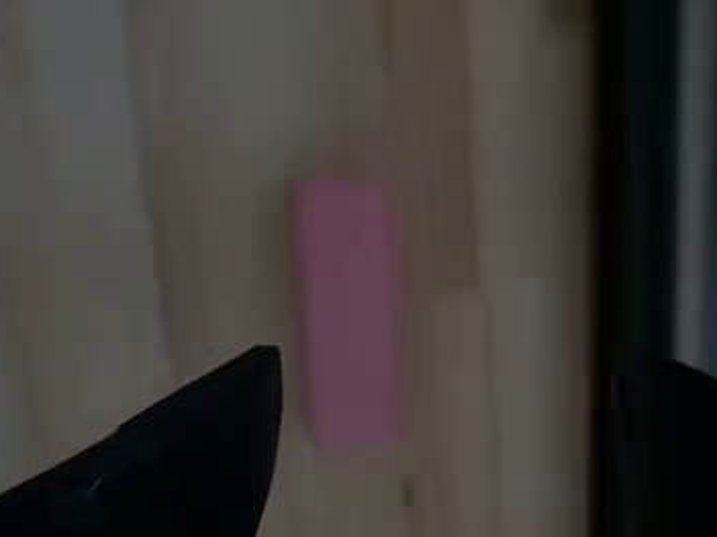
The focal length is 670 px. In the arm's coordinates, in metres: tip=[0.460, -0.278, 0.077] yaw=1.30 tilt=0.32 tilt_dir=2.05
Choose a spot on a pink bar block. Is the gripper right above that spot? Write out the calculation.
Pink bar block: pixel (346, 307)
Spot straight below the gripper: (369, 292)
Error right in the picture ≈ -0.006 m
Error up in the picture ≈ -0.004 m
Picture right, in the arm's axes = (cos(yaw), sin(yaw)) = (cos(1.30), sin(1.30)) = (0.267, 0.964)
Picture up, in the arm's axes = (-sin(yaw), cos(yaw)) = (-0.964, 0.267)
Move = error right * picture right + error up * picture up = -0.006 * (0.267, 0.964) + (-0.004) * (-0.964, 0.267) = (0.002, -0.007) m
Goal = tip + move = (0.460, -0.278) + (0.002, -0.007) = (0.462, -0.285) m
Distance to move = sqrt(0.002^2 + (-0.007)^2) = 0.007 m
Lined up (within 0.02 m)? 0.007 < 0.02, so yes
